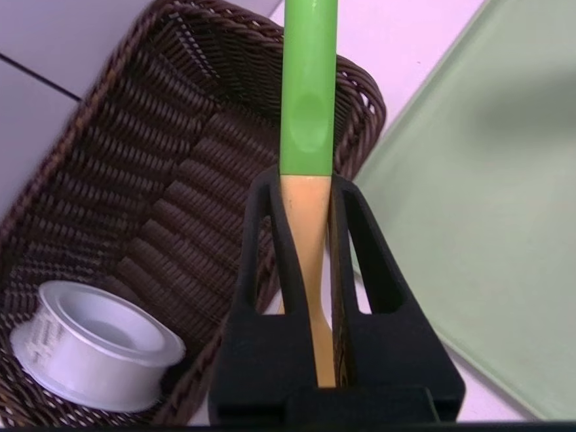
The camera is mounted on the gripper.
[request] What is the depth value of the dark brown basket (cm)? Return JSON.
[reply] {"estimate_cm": 36.4}
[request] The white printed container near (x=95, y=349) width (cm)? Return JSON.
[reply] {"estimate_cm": 9.2}
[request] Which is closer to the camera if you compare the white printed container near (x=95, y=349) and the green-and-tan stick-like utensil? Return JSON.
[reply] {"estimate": "green-and-tan stick-like utensil"}
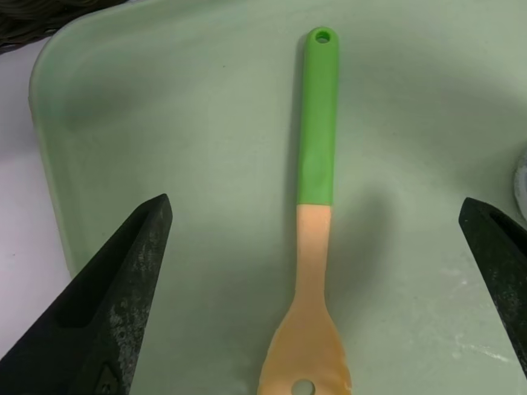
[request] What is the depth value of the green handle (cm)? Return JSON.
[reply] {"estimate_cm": 16.1}
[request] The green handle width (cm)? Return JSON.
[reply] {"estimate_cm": 1.4}
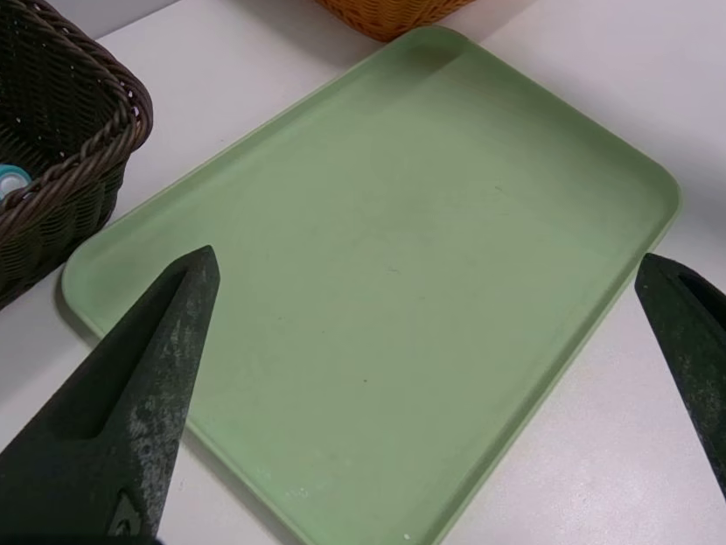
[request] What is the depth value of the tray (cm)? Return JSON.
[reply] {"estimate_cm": 40.1}
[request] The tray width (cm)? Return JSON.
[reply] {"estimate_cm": 27.2}
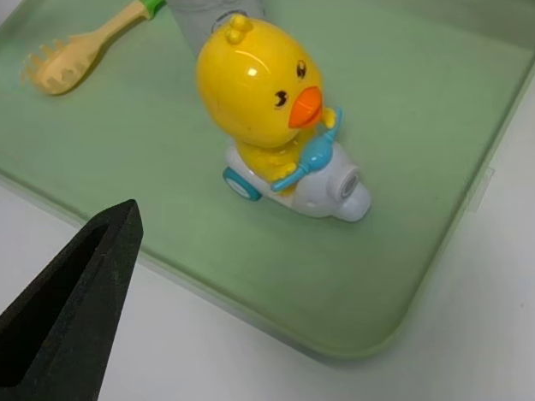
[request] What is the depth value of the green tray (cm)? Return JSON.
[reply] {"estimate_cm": 36.1}
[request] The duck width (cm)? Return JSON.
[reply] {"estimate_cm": 5.1}
